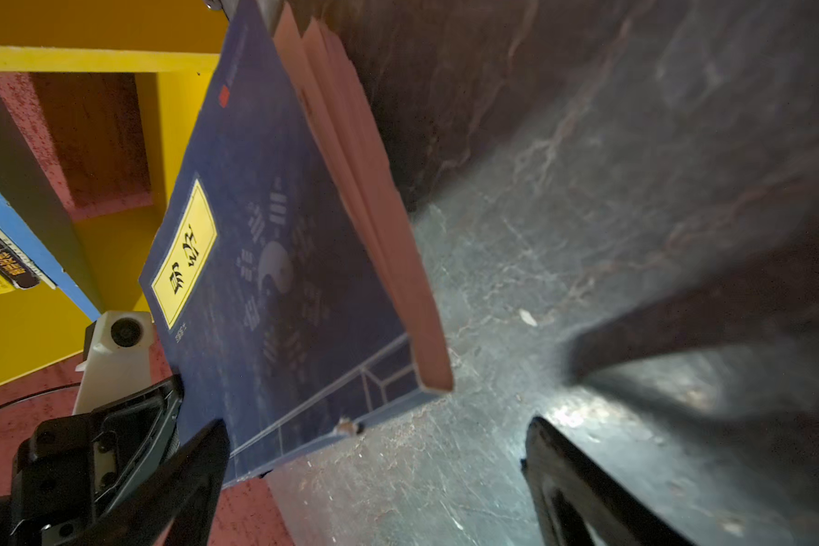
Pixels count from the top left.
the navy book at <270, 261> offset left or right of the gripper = 3.3 centimetres left.
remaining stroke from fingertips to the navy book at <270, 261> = 3.3 centimetres.
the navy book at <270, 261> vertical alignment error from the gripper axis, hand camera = 4.1 centimetres up.
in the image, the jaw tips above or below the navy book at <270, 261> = Below.
